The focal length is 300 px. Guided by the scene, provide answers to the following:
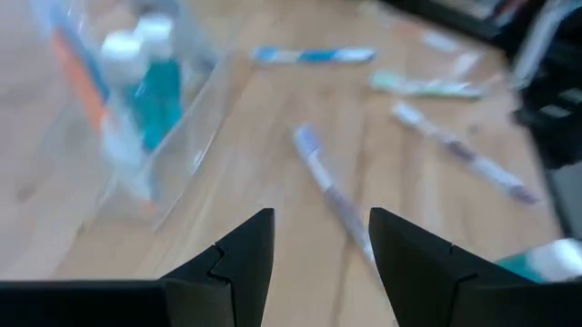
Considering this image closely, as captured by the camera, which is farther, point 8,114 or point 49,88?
point 49,88

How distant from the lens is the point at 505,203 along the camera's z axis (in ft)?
1.048

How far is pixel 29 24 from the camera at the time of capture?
0.303 meters

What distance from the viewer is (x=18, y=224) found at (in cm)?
20.0

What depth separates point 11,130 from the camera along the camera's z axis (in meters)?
0.236

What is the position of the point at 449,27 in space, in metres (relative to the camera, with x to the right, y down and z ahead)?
(0.287, -0.255, 0.536)

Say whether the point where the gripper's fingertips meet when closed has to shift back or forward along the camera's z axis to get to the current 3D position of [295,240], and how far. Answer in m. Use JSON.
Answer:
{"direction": "forward", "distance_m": 0.131}

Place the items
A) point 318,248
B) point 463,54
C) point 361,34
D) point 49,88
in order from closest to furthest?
point 318,248, point 49,88, point 361,34, point 463,54

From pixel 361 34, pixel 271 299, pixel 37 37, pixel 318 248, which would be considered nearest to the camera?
pixel 271 299

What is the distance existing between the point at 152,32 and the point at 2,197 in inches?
6.28

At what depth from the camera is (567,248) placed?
0.599ft

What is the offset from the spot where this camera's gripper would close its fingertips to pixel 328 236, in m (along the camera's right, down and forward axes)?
(0.020, 0.040, 0.139)

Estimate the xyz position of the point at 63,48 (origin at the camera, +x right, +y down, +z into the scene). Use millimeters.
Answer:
(-126, -65, 160)

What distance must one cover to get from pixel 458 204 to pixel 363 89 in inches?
6.90

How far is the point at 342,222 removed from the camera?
0.259 metres

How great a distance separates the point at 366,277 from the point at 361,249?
0.075 ft

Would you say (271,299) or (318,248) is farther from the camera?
(318,248)

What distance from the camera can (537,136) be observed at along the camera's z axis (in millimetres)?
410

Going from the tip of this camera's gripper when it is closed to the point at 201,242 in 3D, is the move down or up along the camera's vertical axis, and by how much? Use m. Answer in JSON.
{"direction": "down", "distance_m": 0.039}

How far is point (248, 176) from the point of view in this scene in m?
0.264

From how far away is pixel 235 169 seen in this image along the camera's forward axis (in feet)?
0.869

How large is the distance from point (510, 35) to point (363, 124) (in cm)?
40.4

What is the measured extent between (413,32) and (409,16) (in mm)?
55

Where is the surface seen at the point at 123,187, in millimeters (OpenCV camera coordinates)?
(-134, 17, 231)

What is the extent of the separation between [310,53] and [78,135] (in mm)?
276

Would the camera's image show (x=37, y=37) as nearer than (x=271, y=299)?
No

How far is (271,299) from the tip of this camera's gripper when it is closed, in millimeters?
130
